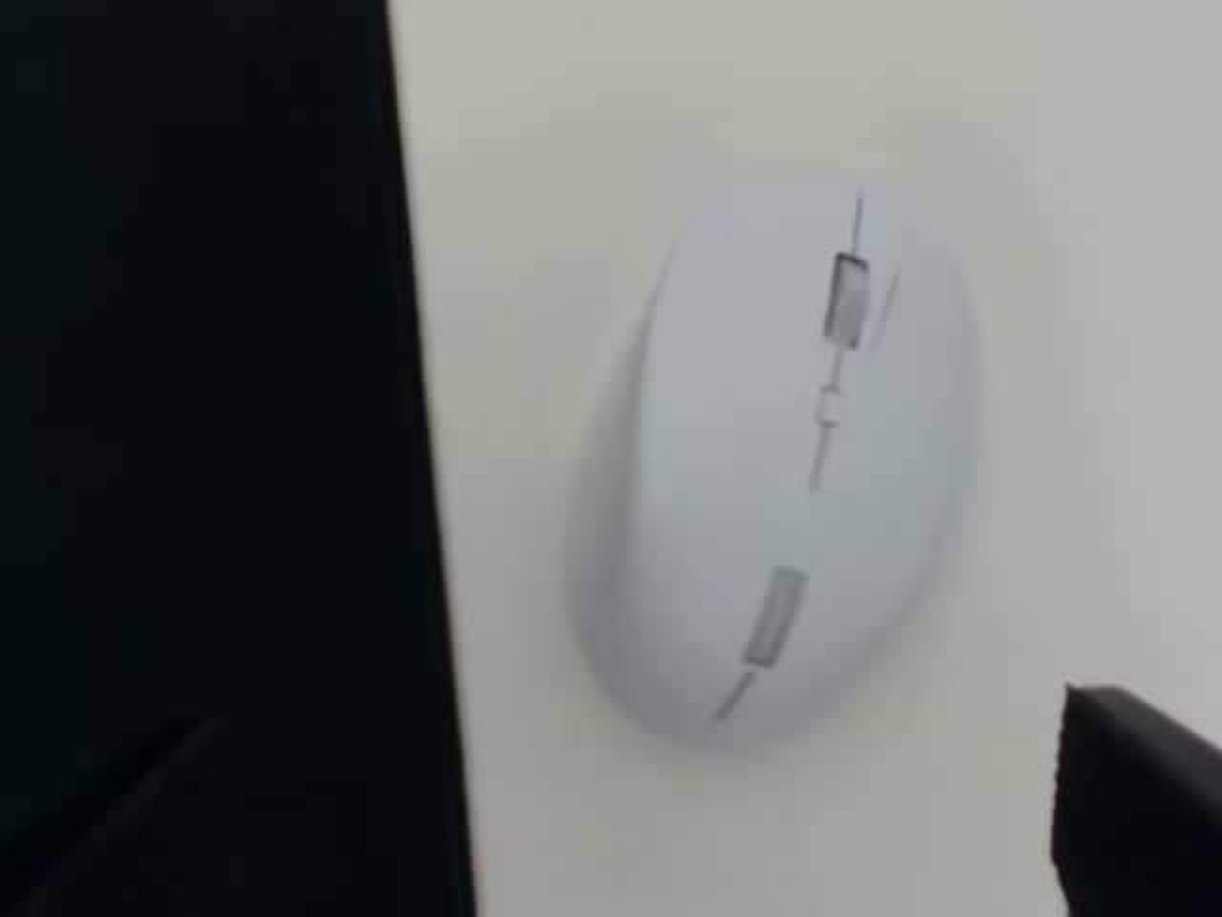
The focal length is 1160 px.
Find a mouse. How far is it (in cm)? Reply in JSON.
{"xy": [770, 319], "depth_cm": 20.4}
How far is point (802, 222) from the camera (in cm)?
20.3
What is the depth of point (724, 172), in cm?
19.9
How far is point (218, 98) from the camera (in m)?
0.177
